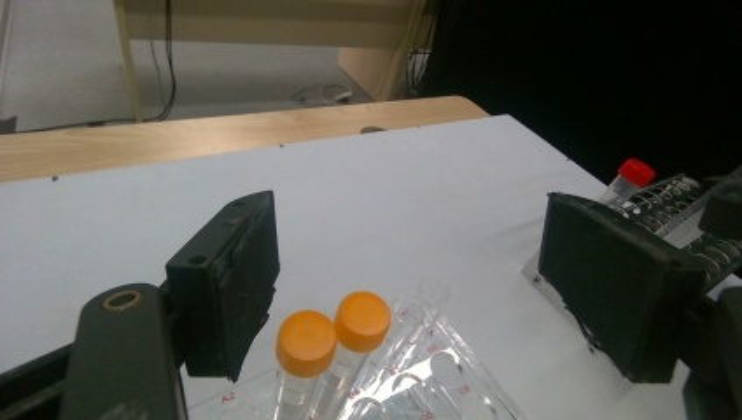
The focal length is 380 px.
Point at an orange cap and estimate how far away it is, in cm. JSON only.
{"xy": [305, 345], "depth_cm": 12.9}
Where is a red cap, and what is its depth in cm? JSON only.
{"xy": [634, 170], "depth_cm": 27.3}
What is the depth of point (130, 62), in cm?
136.3
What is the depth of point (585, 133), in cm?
106.8
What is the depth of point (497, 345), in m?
0.293
